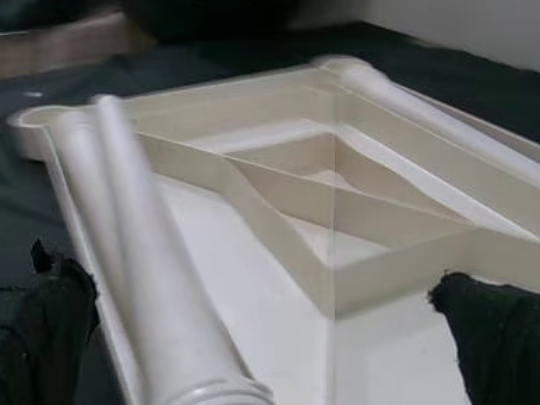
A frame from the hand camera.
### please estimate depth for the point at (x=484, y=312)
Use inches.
~3.7 in.

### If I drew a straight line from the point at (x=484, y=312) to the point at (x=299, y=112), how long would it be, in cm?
~49.5 cm.

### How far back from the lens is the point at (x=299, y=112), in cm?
~57.8 cm.

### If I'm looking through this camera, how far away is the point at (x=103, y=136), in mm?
~449 mm.

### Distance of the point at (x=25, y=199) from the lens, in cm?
~45.1 cm.

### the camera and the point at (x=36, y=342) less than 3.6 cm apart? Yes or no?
No.

